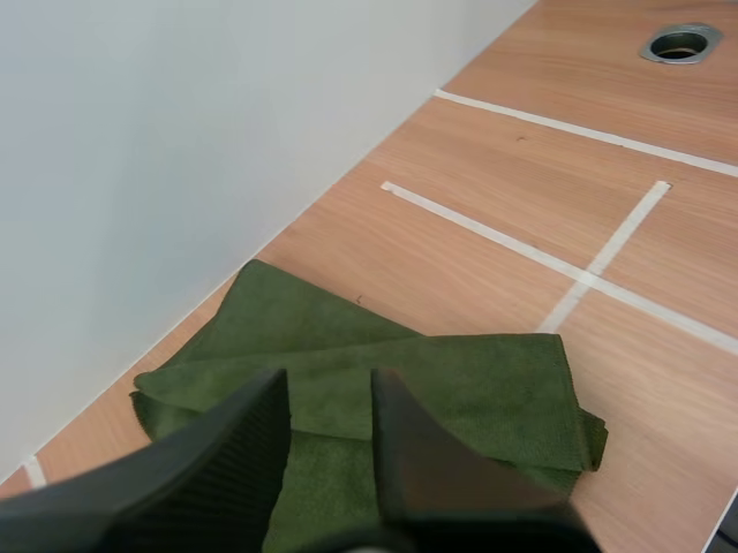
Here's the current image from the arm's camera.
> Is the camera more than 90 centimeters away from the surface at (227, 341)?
No.
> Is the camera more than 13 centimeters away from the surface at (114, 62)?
Yes.
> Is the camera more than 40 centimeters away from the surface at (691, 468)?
No.
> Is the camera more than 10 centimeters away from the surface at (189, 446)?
No.
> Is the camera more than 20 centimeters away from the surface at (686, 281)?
Yes.
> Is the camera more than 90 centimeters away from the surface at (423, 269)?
No.
